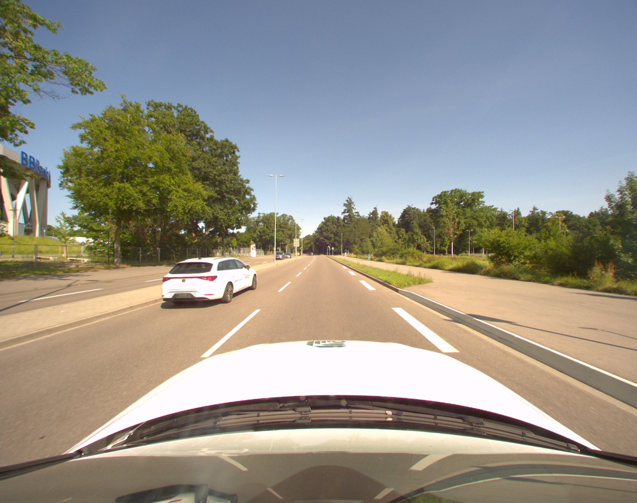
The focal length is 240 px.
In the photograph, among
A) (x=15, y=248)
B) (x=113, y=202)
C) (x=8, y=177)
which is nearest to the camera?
(x=8, y=177)

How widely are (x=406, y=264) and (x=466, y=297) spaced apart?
63.9 feet

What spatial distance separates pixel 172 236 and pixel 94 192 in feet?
57.6

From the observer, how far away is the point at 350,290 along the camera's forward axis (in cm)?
922

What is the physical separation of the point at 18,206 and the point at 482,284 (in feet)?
295

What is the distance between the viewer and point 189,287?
19.1 feet

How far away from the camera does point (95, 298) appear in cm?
843

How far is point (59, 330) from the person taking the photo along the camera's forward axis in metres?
5.02

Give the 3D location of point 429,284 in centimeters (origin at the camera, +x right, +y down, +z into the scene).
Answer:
(443, 140, 991)

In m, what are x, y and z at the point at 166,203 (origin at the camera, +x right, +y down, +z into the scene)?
(-15.79, -4.60, 23.97)

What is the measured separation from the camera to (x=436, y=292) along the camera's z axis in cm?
769

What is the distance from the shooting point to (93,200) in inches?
815

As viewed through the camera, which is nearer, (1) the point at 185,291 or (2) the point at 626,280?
(1) the point at 185,291

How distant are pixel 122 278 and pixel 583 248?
26588 millimetres

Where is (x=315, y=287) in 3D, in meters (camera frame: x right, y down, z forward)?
(-0.32, 1.59, 10.35)

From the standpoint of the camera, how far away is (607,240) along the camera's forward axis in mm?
10859

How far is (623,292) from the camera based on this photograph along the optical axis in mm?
8005

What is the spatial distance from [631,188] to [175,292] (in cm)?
1609

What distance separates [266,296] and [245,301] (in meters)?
1.00

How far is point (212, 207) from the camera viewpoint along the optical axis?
103ft

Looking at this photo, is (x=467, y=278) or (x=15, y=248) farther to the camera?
(x=15, y=248)

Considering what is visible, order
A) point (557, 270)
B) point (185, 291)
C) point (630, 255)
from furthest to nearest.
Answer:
1. point (557, 270)
2. point (630, 255)
3. point (185, 291)

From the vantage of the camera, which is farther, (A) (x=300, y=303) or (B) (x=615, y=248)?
(B) (x=615, y=248)
